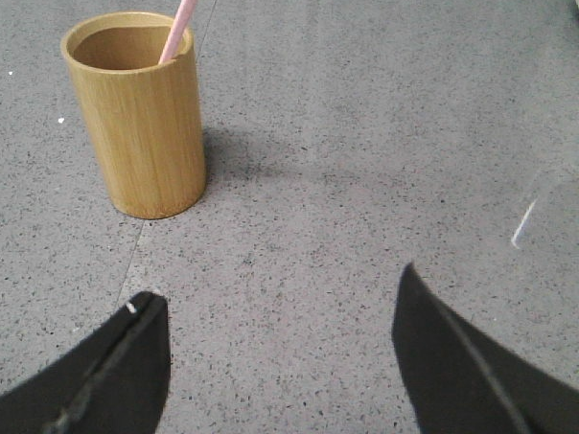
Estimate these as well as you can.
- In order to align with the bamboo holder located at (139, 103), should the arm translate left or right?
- left
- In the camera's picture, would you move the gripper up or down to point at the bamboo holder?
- up
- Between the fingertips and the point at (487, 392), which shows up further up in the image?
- the fingertips
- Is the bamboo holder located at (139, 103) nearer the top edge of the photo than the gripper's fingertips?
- yes
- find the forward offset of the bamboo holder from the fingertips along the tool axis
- approximately 19.5 centimetres
